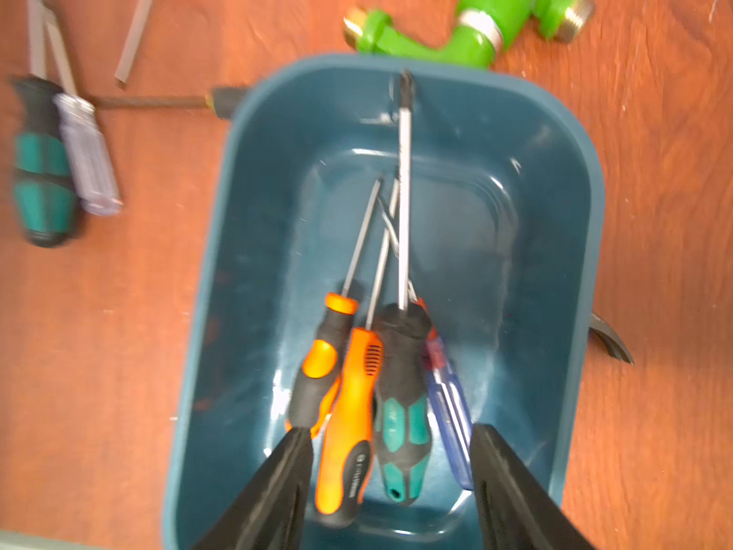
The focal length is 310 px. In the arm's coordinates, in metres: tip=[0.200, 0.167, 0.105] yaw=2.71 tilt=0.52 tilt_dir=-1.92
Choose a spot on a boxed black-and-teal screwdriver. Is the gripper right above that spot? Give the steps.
Boxed black-and-teal screwdriver: pixel (401, 410)
Where the gripper would land: (405, 383)
Gap right in the image ≈ -0.002 m
Gap up in the image ≈ -0.012 m
Image right, in the arm's axes = (cos(yaw), sin(yaw)) = (cos(2.71), sin(2.71)) = (-0.908, 0.418)
Image up, in the arm's axes = (-sin(yaw), cos(yaw)) = (-0.418, -0.908)
Move = gap right * image right + gap up * image up = -0.002 * (-0.908, 0.418) + (-0.012) * (-0.418, -0.908) = (0.007, 0.010) m
New position = tip + move = (0.200, 0.167) + (0.007, 0.010) = (0.207, 0.177) m
Length of the move = sqrt(0.007^2 + 0.010^2) = 0.012 m
Lined up (within 0.02 m)? 0.012 < 0.02, so yes
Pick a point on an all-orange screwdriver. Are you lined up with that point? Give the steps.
All-orange screwdriver: pixel (350, 428)
Where the gripper would land: (405, 383)
Gap right in the image ≈ -0.029 m
Gap up in the image ≈ -0.021 m
Image right, in the arm's axes = (cos(yaw), sin(yaw)) = (cos(2.71), sin(2.71)) = (-0.908, 0.418)
Image up, in the arm's axes = (-sin(yaw), cos(yaw)) = (-0.418, -0.908)
Move = gap right * image right + gap up * image up = -0.029 * (-0.908, 0.418) + (-0.021) * (-0.418, -0.908) = (0.035, 0.007) m
New position = tip + move = (0.200, 0.167) + (0.035, 0.007) = (0.235, 0.174) m
Length of the move = sqrt(0.035^2 + 0.007^2) = 0.036 m
Lined up (within 0.02 m)? 0.036 >= 0.02, so no
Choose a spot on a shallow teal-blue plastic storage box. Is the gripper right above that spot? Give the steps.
Shallow teal-blue plastic storage box: pixel (581, 190)
Where the gripper would land: (405, 383)
Gap right in the image ≈ 0.074 m
Gap up in the image ≈ 0.086 m
Image right, in the arm's axes = (cos(yaw), sin(yaw)) = (cos(2.71), sin(2.71)) = (-0.908, 0.418)
Image up, in the arm's axes = (-sin(yaw), cos(yaw)) = (-0.418, -0.908)
Move = gap right * image right + gap up * image up = 0.074 * (-0.908, 0.418) + 0.086 * (-0.418, -0.908) = (-0.103, -0.047) m
New position = tip + move = (0.200, 0.167) + (-0.103, -0.047) = (0.097, 0.120) m
Length of the move = sqrt((-0.103)^2 + (-0.047)^2) = 0.113 m
Lined up (within 0.02 m)? 0.113 >= 0.02, so no
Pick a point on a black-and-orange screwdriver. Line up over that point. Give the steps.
Black-and-orange screwdriver: pixel (319, 370)
Where the gripper would land: (405, 383)
Gap right in the image ≈ -0.049 m
Gap up in the image ≈ 0.004 m
Image right, in the arm's axes = (cos(yaw), sin(yaw)) = (cos(2.71), sin(2.71)) = (-0.908, 0.418)
Image up, in the arm's axes = (-sin(yaw), cos(yaw)) = (-0.418, -0.908)
Move = gap right * image right + gap up * image up = -0.049 * (-0.908, 0.418) + 0.004 * (-0.418, -0.908) = (0.043, -0.024) m
New position = tip + move = (0.200, 0.167) + (0.043, -0.024) = (0.243, 0.143) m
Length of the move = sqrt(0.043^2 + (-0.024)^2) = 0.049 m
Lined up before moving (within 0.02 m)? 0.049 >= 0.02, so no
